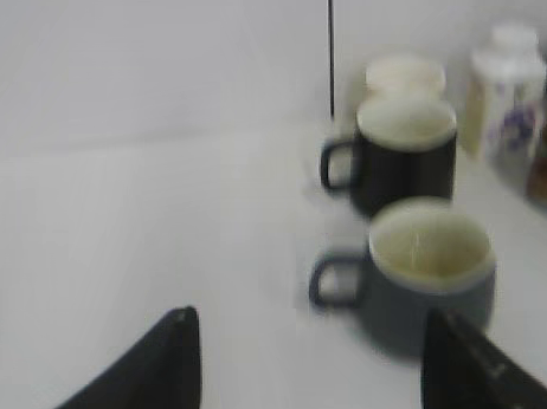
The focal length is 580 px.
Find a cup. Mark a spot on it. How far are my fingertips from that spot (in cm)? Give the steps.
Where the fingertips would meet: pixel (309, 366), depth ~ 12.0 cm
Cup: pixel (403, 145), depth ~ 44.8 cm
Ahead = object depth - fingertip depth = 44.8 - 12.0 = 32.8 cm
Right of the fingertips ~ 8.0 cm
Down from the fingertips ~ -7.3 cm
Straight-line distance = sqrt(ahead**2 + right**2 + down**2) = sqrt(32.8**2 + 8.0**2 + (-7.3)**2) = 34.5 cm
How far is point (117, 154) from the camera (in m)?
0.60
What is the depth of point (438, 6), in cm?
58.1
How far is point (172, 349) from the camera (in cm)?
9.8
